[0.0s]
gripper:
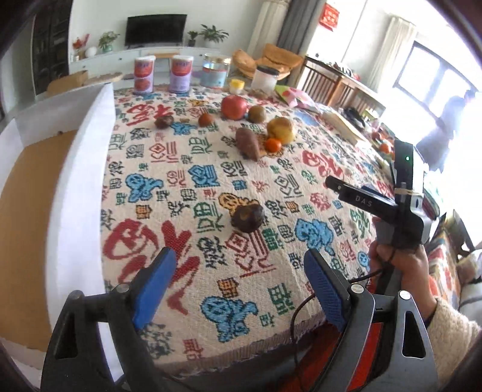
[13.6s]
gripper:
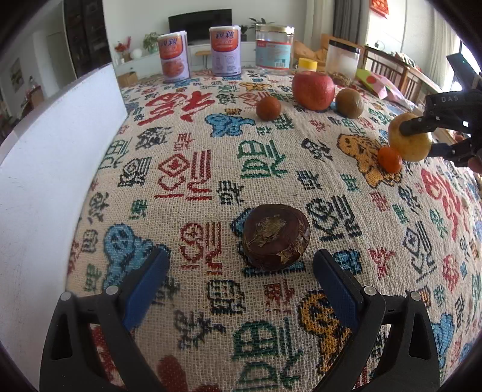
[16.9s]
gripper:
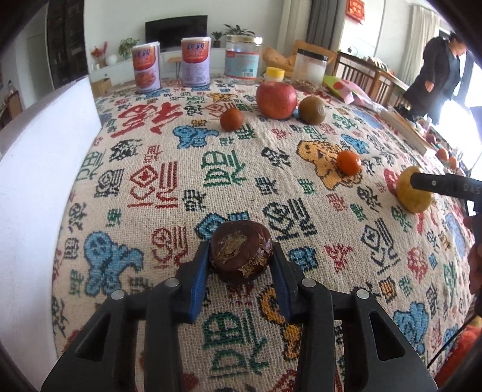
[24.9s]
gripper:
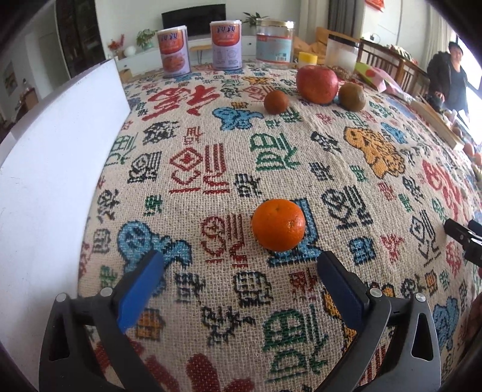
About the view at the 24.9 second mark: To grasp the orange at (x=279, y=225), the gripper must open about 1.3 inches.
